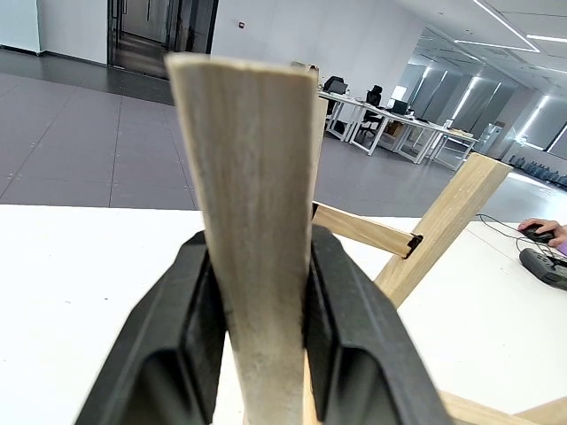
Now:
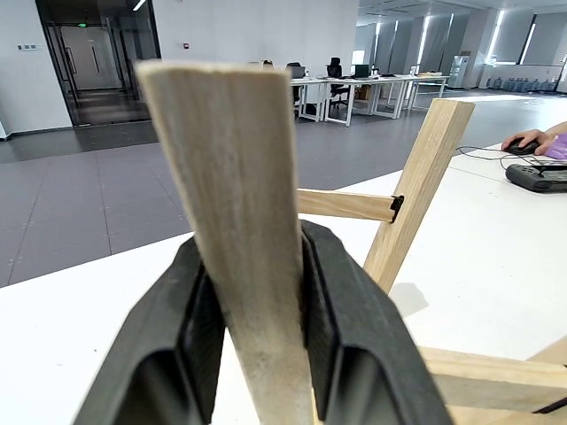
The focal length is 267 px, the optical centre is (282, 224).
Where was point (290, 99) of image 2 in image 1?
moved
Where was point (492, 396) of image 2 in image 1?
out of view
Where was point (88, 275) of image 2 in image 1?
[111, 227]
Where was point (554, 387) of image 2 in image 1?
out of view
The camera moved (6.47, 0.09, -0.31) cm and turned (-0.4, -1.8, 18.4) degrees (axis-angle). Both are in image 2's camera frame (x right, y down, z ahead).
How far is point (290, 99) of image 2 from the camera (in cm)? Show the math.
In image 1: it moved, so can't triangulate
Estimated depth ≈ 5.2 cm
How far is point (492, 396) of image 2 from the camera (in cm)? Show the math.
In image 1: out of view, so can't triangulate
Estimated depth ≈ 13.5 cm
